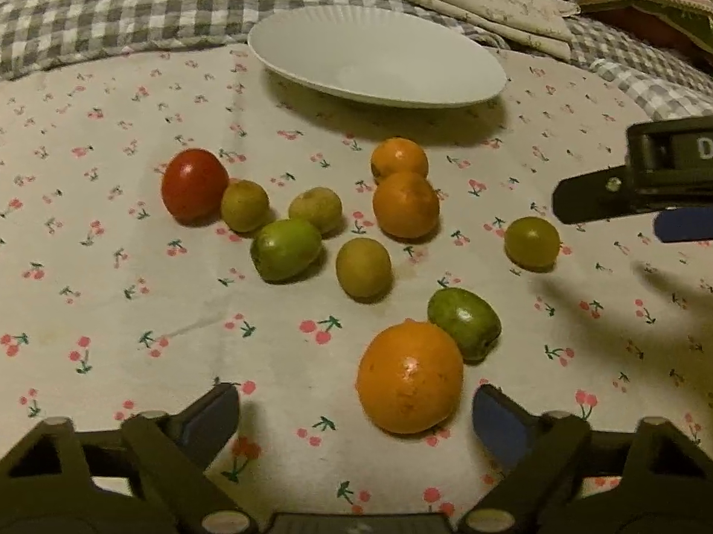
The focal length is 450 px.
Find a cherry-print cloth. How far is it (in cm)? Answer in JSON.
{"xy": [61, 241], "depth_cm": 21.0}
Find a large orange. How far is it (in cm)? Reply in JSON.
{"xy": [410, 376], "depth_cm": 15.4}
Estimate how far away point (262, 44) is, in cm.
31.5
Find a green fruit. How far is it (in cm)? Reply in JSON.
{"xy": [464, 323], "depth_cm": 18.7}
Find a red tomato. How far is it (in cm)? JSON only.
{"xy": [195, 184], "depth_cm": 21.4}
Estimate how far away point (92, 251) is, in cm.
20.8
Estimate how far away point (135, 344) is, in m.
0.18
